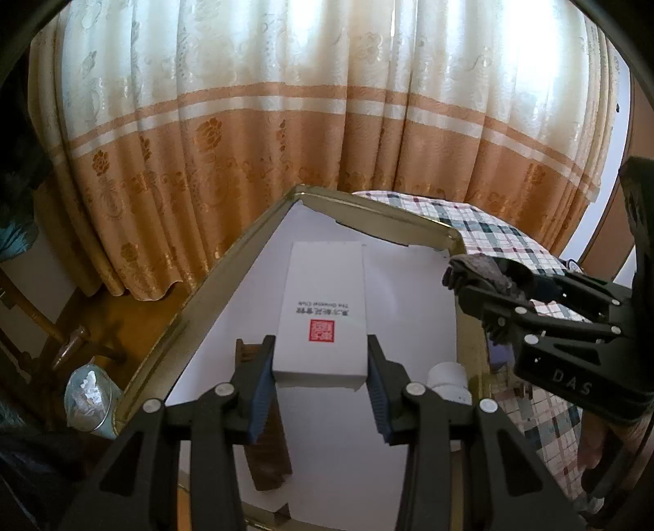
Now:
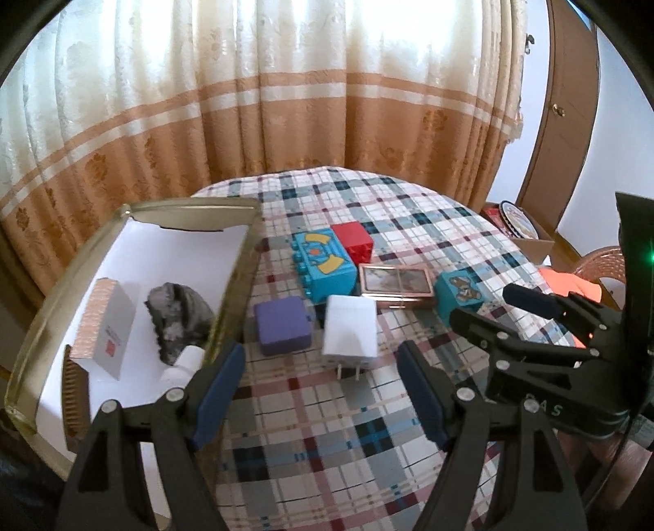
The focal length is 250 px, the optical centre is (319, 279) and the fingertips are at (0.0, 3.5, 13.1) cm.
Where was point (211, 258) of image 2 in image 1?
[403, 275]
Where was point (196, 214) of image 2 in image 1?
[379, 220]
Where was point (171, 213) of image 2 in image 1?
[350, 210]
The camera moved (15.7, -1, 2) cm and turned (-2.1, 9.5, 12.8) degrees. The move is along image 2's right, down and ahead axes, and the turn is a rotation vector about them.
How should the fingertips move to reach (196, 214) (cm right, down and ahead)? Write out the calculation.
In image 1: (379, 220)
Lens distortion: too large to triangulate
Depth by eye ≈ 25.9 cm
Right of the camera ≈ -14.3 cm
Down from the camera ≈ -7.5 cm
From the fingertips = (right, down, depth) - fingertips = (-14.3, -7.5, 25.9) - (0.0, 3.5, 13.1) = (-14.3, -11.0, 12.8) cm
Between the fingers? no
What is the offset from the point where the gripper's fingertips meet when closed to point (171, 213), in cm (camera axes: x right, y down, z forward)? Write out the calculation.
In image 1: (350, 210)
Lens distortion: too large to triangulate
Depth by eye ≈ 25.8 cm
Right of the camera ≈ -18.0 cm
Down from the camera ≈ -8.0 cm
From the fingertips = (right, down, depth) - fingertips = (-18.0, -8.0, 25.8) - (0.0, 3.5, 13.1) = (-18.0, -11.5, 12.7) cm
Between the fingers? no
